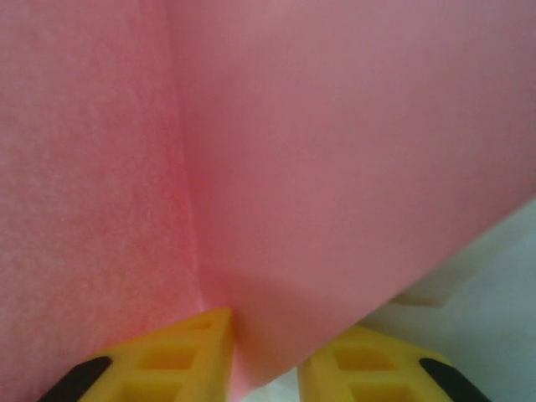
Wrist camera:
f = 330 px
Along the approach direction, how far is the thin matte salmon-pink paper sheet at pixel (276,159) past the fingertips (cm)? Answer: ~0.6 centimeters
